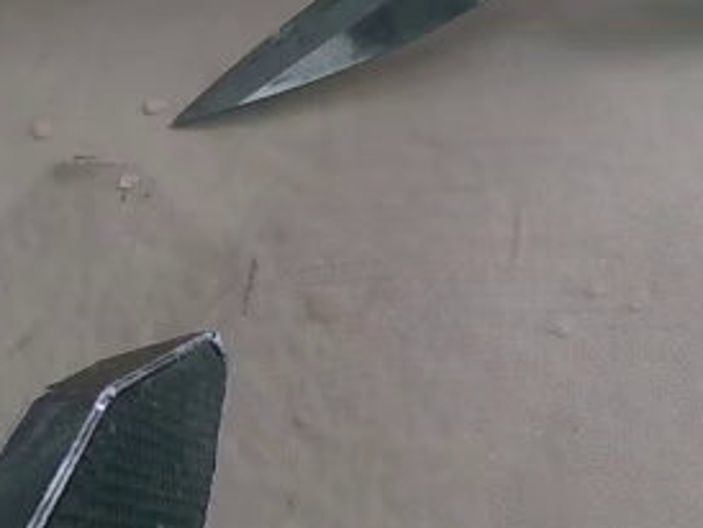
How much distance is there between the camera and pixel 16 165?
0.704 ft

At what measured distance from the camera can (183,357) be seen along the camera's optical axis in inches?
3.74

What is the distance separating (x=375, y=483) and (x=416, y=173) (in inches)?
2.40

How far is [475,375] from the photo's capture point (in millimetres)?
176

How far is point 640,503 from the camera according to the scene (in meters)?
0.160

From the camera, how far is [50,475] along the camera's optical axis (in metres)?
0.071

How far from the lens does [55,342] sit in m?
0.195

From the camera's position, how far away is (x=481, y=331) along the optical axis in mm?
179

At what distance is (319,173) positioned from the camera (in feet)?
0.658

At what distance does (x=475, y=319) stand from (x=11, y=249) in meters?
0.093

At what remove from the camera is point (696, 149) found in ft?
0.611

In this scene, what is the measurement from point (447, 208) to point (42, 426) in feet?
0.407

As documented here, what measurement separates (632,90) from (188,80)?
0.091 meters

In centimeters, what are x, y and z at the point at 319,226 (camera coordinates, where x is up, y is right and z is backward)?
(0.7, -0.6, -19.5)

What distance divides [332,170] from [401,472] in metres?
0.062

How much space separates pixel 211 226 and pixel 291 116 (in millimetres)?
28

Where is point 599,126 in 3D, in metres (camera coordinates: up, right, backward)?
(0.026, 0.048, -0.193)

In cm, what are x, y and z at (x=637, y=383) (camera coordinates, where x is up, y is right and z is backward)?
(-2.0, 4.9, -16.9)
